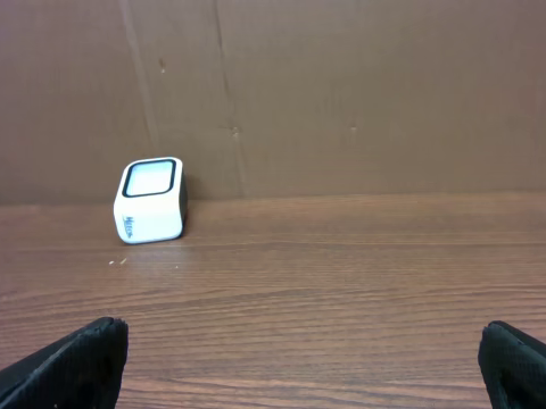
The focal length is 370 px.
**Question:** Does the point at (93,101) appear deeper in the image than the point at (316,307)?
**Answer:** yep

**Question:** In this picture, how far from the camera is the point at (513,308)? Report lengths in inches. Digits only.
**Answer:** 13.3

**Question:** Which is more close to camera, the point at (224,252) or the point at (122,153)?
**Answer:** point at (224,252)

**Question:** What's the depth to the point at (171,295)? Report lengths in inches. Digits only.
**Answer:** 16.7

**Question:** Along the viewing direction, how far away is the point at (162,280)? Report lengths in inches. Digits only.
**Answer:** 17.9

